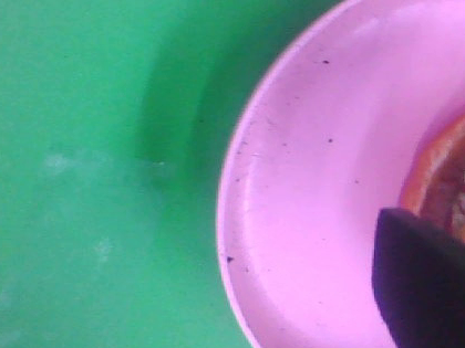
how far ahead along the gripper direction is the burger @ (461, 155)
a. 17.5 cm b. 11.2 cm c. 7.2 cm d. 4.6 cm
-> b.
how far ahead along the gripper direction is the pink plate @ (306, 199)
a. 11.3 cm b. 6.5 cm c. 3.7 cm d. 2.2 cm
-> a.
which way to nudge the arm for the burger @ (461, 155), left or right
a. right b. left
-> a.
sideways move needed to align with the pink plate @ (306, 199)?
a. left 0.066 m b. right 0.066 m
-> b.
